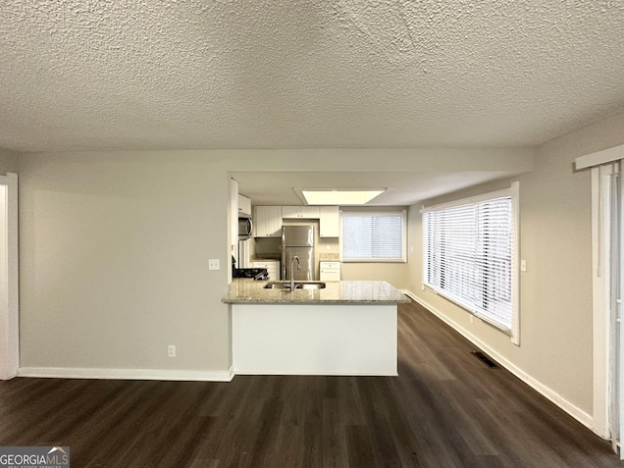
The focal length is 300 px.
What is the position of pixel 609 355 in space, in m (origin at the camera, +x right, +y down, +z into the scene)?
(2.15, 0.88, 2.13)

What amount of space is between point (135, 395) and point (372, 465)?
7.10 feet

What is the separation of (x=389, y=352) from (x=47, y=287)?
11.8ft

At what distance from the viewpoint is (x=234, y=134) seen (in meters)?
2.53

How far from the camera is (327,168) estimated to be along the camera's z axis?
2956 mm

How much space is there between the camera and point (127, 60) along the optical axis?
143 cm

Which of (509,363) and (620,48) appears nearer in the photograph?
(620,48)

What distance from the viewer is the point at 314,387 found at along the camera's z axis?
2.88 m

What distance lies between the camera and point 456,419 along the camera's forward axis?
2.37 m

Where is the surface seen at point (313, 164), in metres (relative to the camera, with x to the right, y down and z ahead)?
(0.02, -0.69, 2.94)

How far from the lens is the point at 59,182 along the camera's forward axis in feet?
9.99

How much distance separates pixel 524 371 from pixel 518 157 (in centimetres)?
215

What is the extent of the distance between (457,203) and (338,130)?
2.86 meters

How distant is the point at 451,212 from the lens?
479 cm

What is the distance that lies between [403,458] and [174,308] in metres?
2.38

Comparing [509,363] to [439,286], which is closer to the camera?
[509,363]

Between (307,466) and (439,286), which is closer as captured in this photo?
(307,466)

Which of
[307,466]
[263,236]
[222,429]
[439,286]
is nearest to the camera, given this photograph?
[307,466]

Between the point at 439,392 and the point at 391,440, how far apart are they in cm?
87

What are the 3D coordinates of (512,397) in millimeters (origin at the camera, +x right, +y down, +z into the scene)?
(1821, 1487, 2684)

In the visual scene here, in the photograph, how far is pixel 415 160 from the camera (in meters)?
2.95

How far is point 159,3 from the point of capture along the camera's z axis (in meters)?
1.08

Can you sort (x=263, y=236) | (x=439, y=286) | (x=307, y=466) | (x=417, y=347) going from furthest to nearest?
(x=263, y=236)
(x=439, y=286)
(x=417, y=347)
(x=307, y=466)
